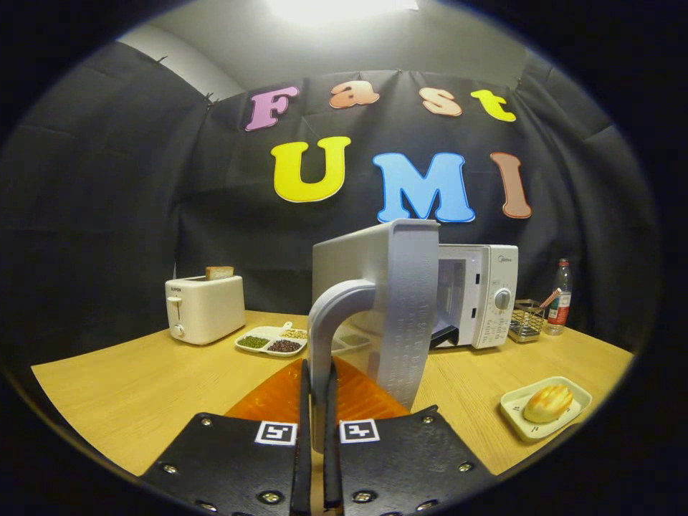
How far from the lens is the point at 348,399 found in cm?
8.8

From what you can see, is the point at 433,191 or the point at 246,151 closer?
the point at 433,191

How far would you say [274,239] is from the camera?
32.20 inches

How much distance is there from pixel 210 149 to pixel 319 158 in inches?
21.35

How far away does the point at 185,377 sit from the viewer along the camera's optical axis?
0.277 m

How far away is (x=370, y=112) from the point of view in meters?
0.794

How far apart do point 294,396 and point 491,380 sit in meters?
0.377

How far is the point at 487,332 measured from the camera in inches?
15.33

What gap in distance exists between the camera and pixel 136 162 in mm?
557

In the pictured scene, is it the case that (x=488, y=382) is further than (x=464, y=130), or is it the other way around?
(x=464, y=130)

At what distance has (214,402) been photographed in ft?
0.754

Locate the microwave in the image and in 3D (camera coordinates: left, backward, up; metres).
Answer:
(483, 294), at (-0.281, -0.404, -0.080)

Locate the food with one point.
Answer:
[547,403]

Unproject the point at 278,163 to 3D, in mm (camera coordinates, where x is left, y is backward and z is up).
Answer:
(247, -829, 429)

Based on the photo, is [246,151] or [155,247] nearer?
[155,247]

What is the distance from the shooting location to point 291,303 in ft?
2.626

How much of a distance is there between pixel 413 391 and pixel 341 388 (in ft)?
0.184

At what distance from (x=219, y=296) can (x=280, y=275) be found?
33.7cm

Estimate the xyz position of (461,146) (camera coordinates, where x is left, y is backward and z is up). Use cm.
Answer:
(-46.4, -72.4, 49.0)
